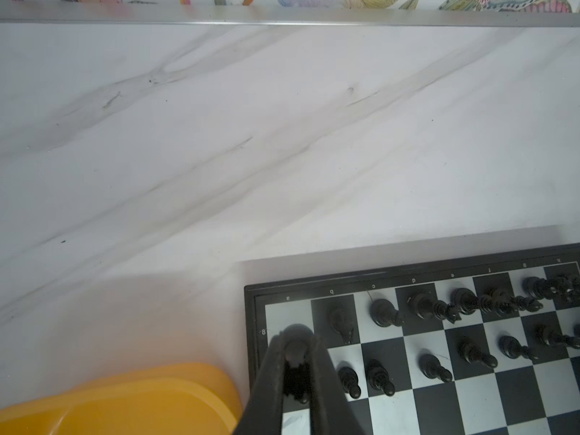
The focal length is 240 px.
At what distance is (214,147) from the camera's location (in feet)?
0.772

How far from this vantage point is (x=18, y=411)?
0.132m

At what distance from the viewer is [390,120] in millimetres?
253

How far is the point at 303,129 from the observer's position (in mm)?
245

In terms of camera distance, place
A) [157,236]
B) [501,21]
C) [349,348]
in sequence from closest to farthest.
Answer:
[349,348] → [157,236] → [501,21]

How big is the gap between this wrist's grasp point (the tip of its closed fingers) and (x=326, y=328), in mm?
105

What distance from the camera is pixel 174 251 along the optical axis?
0.215 metres

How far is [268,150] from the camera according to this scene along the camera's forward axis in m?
0.238

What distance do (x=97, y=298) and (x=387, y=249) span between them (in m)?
0.251

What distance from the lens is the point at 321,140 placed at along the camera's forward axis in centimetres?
24.4

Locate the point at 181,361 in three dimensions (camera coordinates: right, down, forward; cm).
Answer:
(-8.6, 10.7, 19.9)

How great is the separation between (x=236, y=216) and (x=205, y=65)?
6.03 inches

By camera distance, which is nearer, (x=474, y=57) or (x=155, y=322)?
(x=155, y=322)

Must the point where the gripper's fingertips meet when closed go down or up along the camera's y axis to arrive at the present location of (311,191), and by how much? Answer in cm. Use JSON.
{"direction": "up", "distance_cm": 7.2}

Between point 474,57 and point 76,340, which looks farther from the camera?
point 474,57

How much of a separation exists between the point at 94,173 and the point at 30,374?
152 millimetres

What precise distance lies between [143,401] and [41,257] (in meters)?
0.137

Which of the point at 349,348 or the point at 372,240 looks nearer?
the point at 349,348

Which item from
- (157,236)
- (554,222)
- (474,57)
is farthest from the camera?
(474,57)

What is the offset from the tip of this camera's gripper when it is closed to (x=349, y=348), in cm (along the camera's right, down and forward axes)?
(4.4, 4.6, 9.5)

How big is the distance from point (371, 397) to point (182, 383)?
0.136 m

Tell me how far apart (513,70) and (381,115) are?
0.590ft

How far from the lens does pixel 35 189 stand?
0.715ft

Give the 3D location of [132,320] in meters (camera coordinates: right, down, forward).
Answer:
(-0.127, 0.078, 0.203)

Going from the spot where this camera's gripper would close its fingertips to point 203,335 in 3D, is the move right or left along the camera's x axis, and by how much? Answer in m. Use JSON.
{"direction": "left", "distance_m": 0.072}

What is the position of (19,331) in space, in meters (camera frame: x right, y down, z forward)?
(-0.209, 0.082, 0.197)

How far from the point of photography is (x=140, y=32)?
25.3 cm
